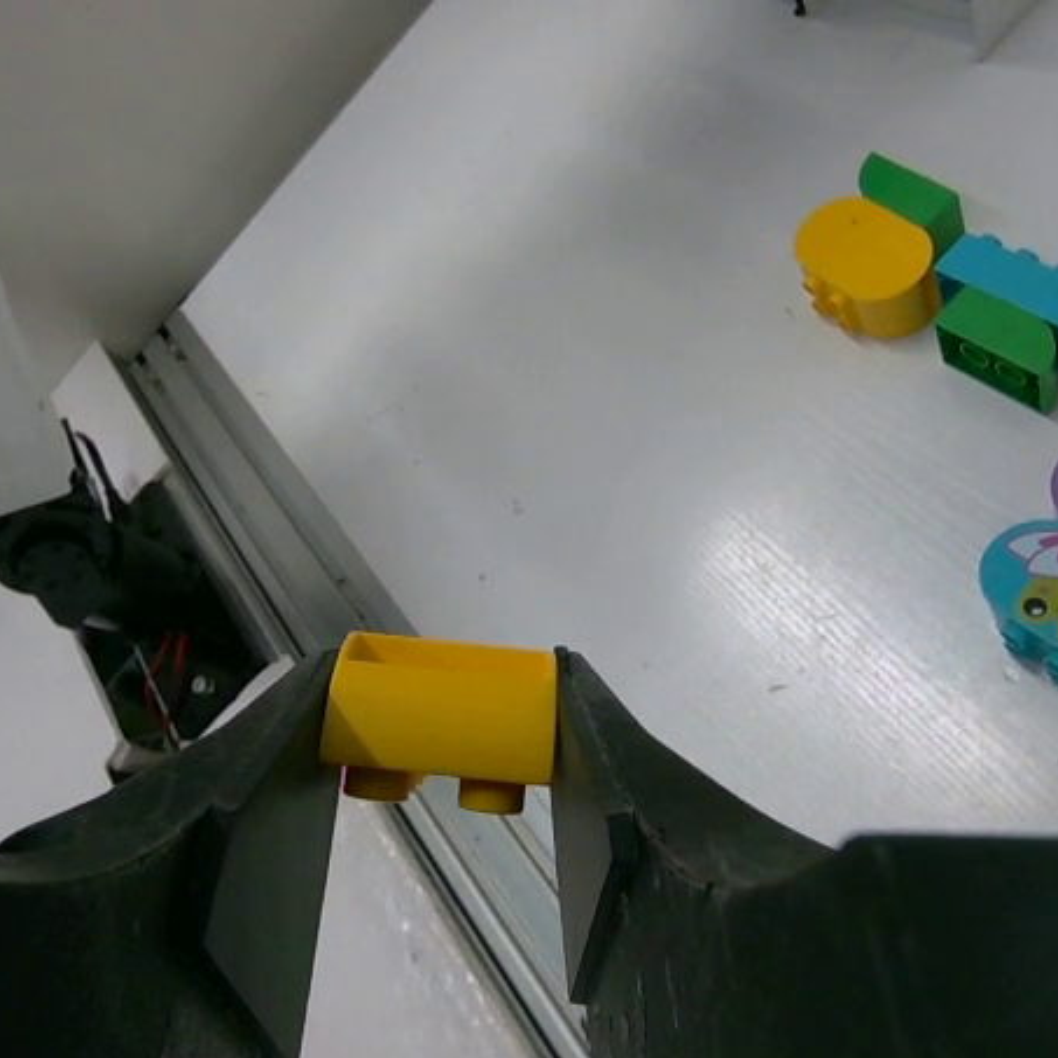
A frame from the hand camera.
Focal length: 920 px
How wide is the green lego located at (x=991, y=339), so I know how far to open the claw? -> About 1.2 in
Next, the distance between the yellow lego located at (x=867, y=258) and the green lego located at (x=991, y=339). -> About 2.6 in
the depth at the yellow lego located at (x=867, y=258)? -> About 15.0 in
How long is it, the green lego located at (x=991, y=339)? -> About 1.9 in
